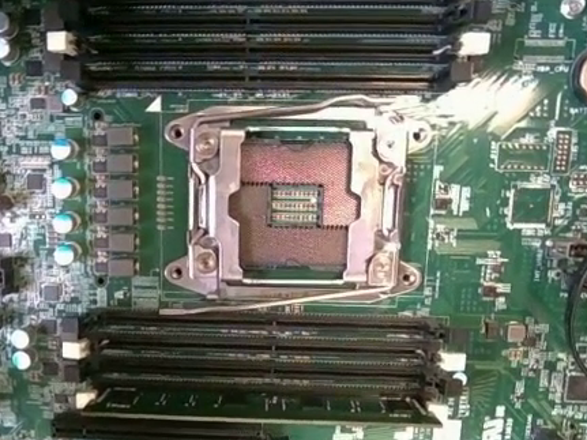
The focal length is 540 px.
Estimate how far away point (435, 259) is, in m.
0.212
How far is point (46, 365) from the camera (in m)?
0.232
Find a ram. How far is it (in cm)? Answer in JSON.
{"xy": [260, 402], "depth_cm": 21.6}
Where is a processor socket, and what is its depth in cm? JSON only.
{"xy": [288, 203], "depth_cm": 21.1}
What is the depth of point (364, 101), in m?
0.201
